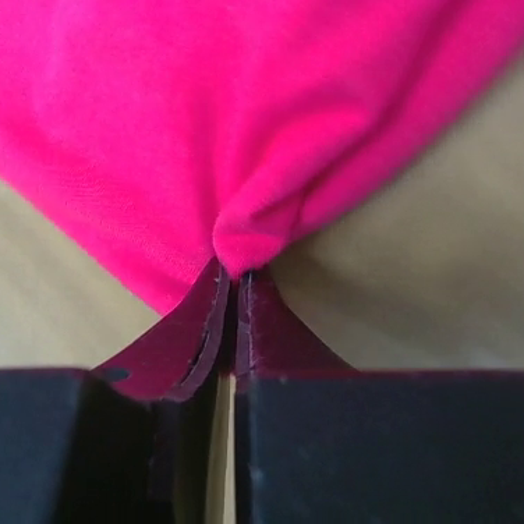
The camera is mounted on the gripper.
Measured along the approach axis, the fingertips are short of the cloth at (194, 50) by 2.9 cm.
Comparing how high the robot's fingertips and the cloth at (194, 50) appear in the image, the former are lower.
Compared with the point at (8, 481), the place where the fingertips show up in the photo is higher.
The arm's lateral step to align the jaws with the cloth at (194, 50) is 1.0 cm to the left.
